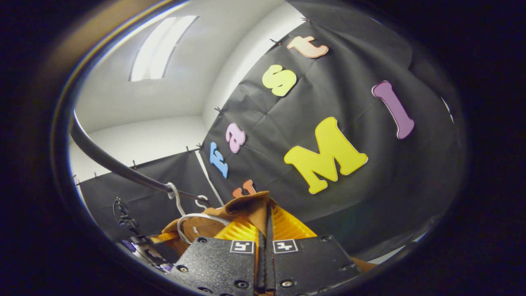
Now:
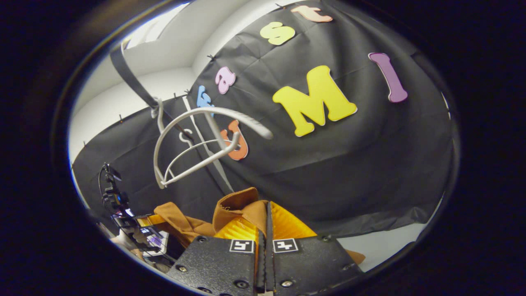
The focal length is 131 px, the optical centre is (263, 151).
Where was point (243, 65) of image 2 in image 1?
[251, 121]
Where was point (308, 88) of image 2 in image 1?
[318, 146]
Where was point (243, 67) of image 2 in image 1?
[252, 124]
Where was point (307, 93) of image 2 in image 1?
[317, 152]
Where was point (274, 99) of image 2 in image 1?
[286, 160]
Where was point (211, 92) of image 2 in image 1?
[223, 149]
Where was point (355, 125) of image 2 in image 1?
[367, 174]
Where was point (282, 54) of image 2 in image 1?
[287, 107]
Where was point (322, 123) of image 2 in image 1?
[335, 179]
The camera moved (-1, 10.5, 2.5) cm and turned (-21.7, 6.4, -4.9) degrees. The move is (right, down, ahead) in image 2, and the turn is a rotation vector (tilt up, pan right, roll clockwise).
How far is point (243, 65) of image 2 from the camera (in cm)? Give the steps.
Match in image 1: (251, 121)
Lens distortion: too large to triangulate
Depth by eye ≈ 66.9 cm
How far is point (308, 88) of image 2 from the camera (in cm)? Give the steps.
Match in image 1: (318, 146)
Lens distortion: too large to triangulate
Depth by eye ≈ 52.2 cm
